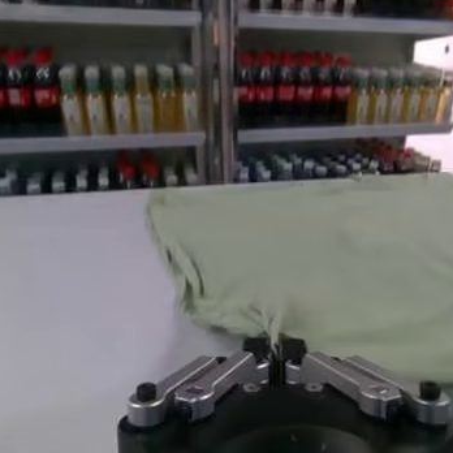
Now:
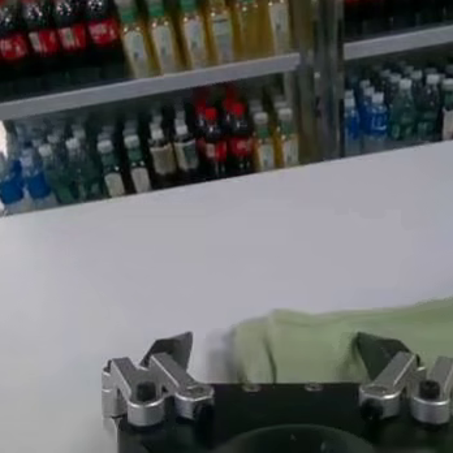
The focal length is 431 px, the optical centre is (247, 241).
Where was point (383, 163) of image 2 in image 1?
[220, 189]
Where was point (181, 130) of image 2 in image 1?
[103, 182]
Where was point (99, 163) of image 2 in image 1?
hidden
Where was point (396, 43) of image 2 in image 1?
[279, 135]
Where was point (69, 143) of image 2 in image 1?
[1, 182]
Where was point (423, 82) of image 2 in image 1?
[302, 167]
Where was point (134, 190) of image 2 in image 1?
hidden
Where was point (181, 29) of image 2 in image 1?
[112, 103]
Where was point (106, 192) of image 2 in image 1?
hidden
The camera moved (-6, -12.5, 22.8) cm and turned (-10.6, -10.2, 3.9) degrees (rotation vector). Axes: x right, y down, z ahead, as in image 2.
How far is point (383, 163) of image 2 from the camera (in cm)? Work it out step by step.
Match in image 1: (220, 189)
Lens distortion: small
Corrected for the turn = (220, 189) rotated by (10.6, 10.2, -3.9) degrees = (291, 104)
Parallax in x = 291 - 383 = -92 px
Pixels from centre = 291 - 247 = 44 px
Depth = (focal length * move right - pixels from centre * move ahead) / parallax = (431 * (-6) - 44 * 22.8) / (-92) = (-2586 - 1003.2) / (-92) = -3589.2 / (-92) = 39.0 cm
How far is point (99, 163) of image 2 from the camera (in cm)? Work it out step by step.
Match in image 1: hidden, so can't triangulate
Depth ≈ 120.0 cm
